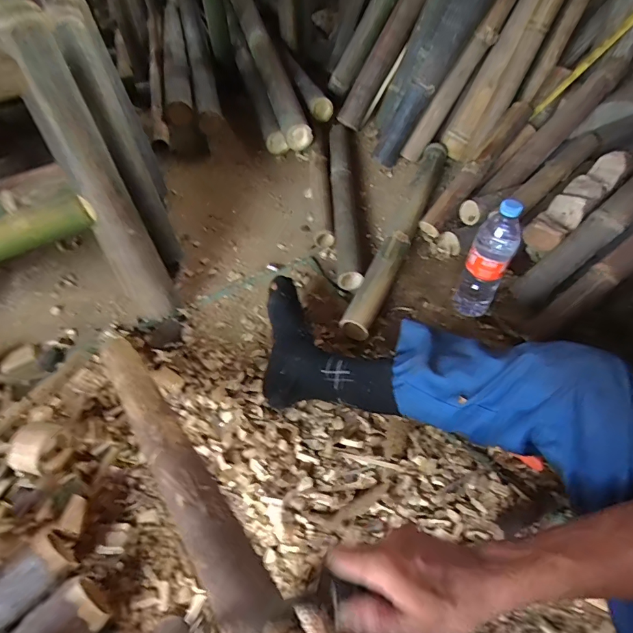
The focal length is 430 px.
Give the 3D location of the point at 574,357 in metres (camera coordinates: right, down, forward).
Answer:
(0.283, 0.045, 0.467)

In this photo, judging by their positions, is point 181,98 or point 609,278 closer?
point 609,278

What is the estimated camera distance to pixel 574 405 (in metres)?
0.457

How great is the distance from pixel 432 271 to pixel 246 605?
2.359 feet

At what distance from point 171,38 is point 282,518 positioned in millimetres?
1645

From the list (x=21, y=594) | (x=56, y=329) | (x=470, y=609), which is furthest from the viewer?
(x=56, y=329)

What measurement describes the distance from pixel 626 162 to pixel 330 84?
0.856 metres

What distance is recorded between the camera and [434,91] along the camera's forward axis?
1.052 metres

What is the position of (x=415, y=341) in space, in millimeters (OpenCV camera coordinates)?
(144, 36, 621)

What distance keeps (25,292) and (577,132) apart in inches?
52.57

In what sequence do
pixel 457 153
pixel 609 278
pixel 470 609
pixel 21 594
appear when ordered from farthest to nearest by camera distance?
pixel 457 153
pixel 609 278
pixel 21 594
pixel 470 609

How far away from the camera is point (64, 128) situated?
0.648 m

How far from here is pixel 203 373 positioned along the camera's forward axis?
0.766 m

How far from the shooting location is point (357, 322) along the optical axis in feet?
2.501

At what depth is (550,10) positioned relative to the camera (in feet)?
3.016

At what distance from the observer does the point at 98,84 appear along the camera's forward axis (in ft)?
2.726

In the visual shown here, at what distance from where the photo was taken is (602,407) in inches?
17.26

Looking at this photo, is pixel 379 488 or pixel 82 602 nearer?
pixel 82 602

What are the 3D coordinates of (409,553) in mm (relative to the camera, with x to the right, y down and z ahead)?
(81, 208, 374)

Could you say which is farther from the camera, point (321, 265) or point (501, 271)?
point (321, 265)

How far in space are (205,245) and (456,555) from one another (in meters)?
0.818

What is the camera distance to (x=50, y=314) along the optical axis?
880 mm

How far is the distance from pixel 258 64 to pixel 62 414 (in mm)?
1162
